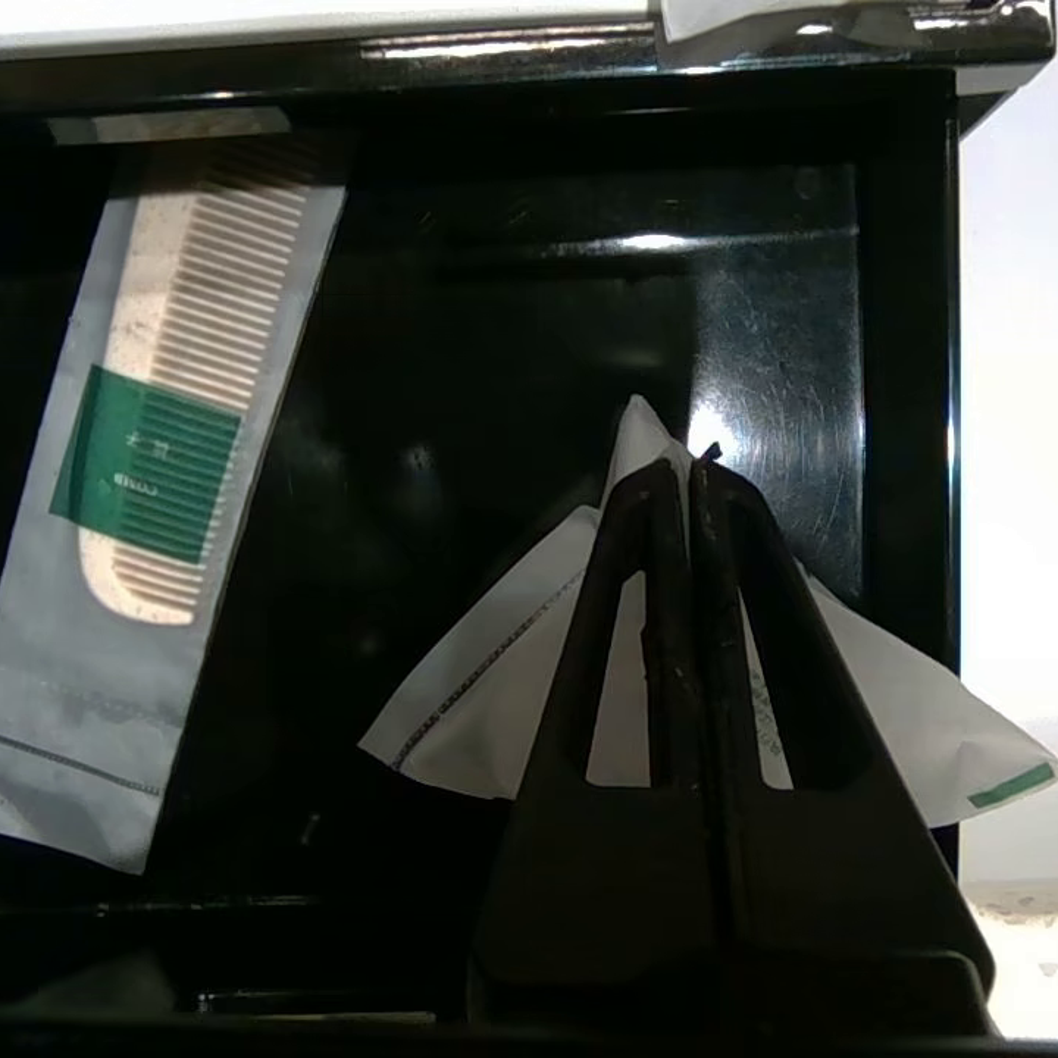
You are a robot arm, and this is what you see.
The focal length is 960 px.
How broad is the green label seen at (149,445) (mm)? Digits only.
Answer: 28
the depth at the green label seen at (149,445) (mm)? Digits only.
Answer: 167
